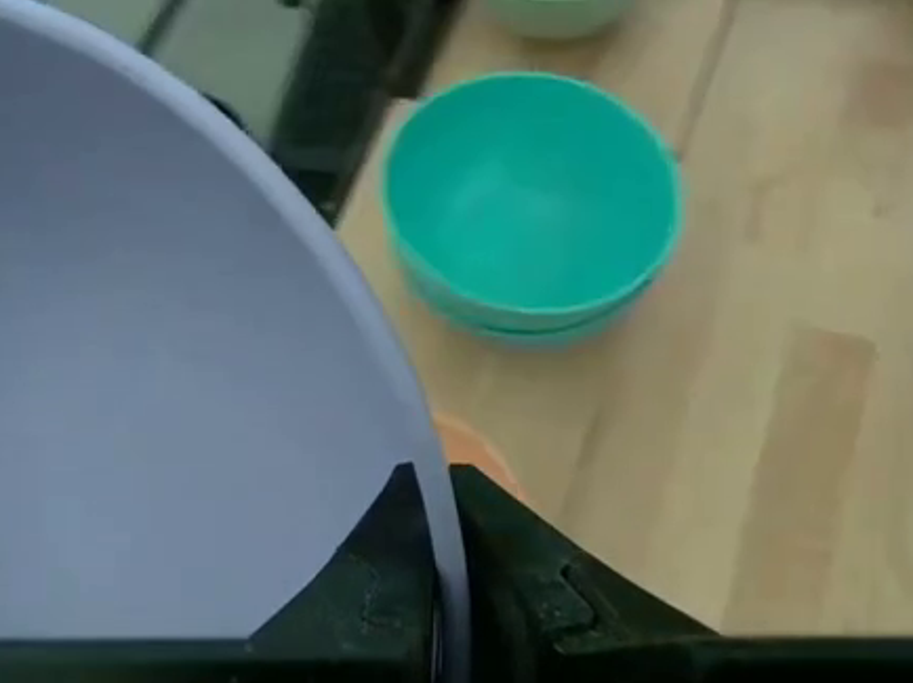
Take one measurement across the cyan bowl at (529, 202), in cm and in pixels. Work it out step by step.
True size ≈ 14.7 cm
Edge pixels: (439, 314), (610, 96)
Apparent size = √((610 - 439)² + (314 - 96)²) = 277 px
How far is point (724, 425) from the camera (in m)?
0.414
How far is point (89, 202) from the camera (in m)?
0.116
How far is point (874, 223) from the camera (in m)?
0.436
